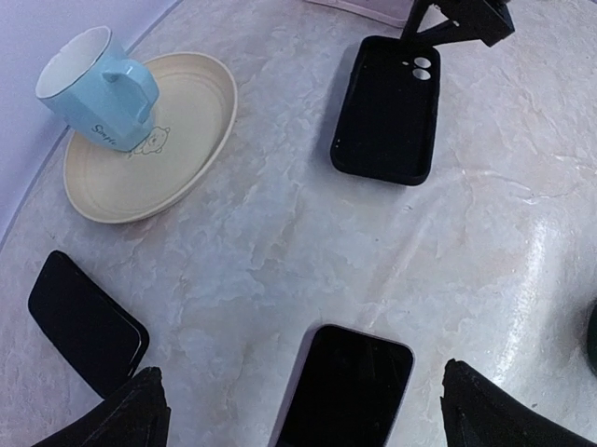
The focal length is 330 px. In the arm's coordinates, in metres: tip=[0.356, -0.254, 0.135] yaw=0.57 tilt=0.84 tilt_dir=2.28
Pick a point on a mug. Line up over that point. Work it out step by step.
Mug: at (104, 93)
Spot straight below the gripper: (331, 365)
Error right in the image: about -0.161 m
Error up in the image: about 0.193 m
Image right, in the arm's axes = (cos(yaw), sin(yaw)) = (cos(0.57), sin(0.57)) = (0.842, 0.540)
Image up, in the arm's axes = (-sin(yaw), cos(yaw)) = (-0.540, 0.842)
Move = error right * image right + error up * image up = -0.161 * (0.842, 0.540) + 0.193 * (-0.540, 0.842) = (-0.240, 0.076) m
New position = tip + move = (0.356, -0.254) + (-0.240, 0.076) = (0.116, -0.178) m
Distance to move = sqrt((-0.240)^2 + 0.076^2) = 0.252 m
Lined up already (within 0.02 m)? 0.252 >= 0.02, so no
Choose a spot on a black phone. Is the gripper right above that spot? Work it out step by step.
Black phone: at (98, 337)
Spot straight below the gripper: (331, 365)
Error right in the image: about -0.189 m
Error up in the image: about 0.012 m
Image right, in the arm's axes = (cos(yaw), sin(yaw)) = (cos(0.57), sin(0.57)) = (0.842, 0.540)
Image up, in the arm's axes = (-sin(yaw), cos(yaw)) = (-0.540, 0.842)
Move = error right * image right + error up * image up = -0.189 * (0.842, 0.540) + 0.012 * (-0.540, 0.842) = (-0.166, -0.092) m
New position = tip + move = (0.356, -0.254) + (-0.166, -0.092) = (0.190, -0.346) m
Distance to move = sqrt((-0.166)^2 + (-0.092)^2) = 0.190 m
Lined up (within 0.02 m)? 0.190 >= 0.02, so no
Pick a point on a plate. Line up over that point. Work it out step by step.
Plate: at (113, 186)
Spot straight below the gripper: (331, 365)
Error right in the image: about -0.202 m
Error up in the image: about 0.156 m
Image right, in the arm's axes = (cos(yaw), sin(yaw)) = (cos(0.57), sin(0.57)) = (0.842, 0.540)
Image up, in the arm's axes = (-sin(yaw), cos(yaw)) = (-0.540, 0.842)
Move = error right * image right + error up * image up = -0.202 * (0.842, 0.540) + 0.156 * (-0.540, 0.842) = (-0.254, 0.022) m
New position = tip + move = (0.356, -0.254) + (-0.254, 0.022) = (0.102, -0.232) m
Distance to move = sqrt((-0.254)^2 + 0.022^2) = 0.255 m
Lined up already (within 0.02 m)? 0.255 >= 0.02, so no
